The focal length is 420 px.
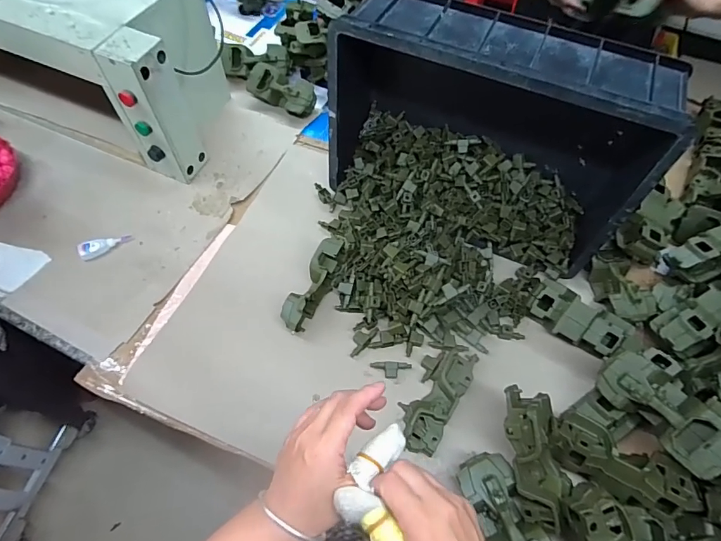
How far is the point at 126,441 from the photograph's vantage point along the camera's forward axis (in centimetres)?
138.7

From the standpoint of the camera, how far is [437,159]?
33.04 inches

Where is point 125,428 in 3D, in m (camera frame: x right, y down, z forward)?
(-0.775, 0.520, 1.391)

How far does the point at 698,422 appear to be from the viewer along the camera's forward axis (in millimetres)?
551

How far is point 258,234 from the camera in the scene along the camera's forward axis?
0.829 meters

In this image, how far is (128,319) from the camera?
0.773 meters

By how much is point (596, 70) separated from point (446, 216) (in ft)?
1.087

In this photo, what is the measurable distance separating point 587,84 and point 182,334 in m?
0.745

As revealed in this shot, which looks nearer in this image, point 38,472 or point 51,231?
point 51,231

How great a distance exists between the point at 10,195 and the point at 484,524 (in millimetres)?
1108

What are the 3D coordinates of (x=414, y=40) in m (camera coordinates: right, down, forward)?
(0.077, -0.330, 0.605)

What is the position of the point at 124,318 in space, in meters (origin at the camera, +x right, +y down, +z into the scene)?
(-0.434, 0.089, 0.776)

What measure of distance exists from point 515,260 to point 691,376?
331 mm

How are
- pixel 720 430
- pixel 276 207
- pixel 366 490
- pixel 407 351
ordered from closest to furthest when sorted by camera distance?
pixel 366 490
pixel 720 430
pixel 407 351
pixel 276 207

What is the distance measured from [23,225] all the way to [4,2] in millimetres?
411

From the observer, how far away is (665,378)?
58.8 cm

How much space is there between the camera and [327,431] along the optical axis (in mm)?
335

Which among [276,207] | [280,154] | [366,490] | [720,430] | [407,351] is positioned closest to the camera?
[366,490]

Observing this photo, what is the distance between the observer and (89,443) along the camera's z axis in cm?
133.6

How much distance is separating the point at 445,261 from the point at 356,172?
284 millimetres

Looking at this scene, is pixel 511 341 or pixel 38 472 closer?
pixel 511 341

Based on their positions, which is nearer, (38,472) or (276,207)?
(276,207)

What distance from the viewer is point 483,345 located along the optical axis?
74.8 centimetres
